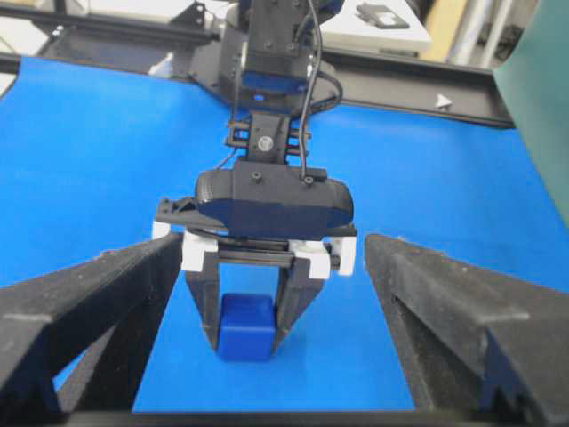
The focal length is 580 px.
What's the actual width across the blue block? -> 1.6 inches
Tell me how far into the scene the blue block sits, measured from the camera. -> 16.5 inches
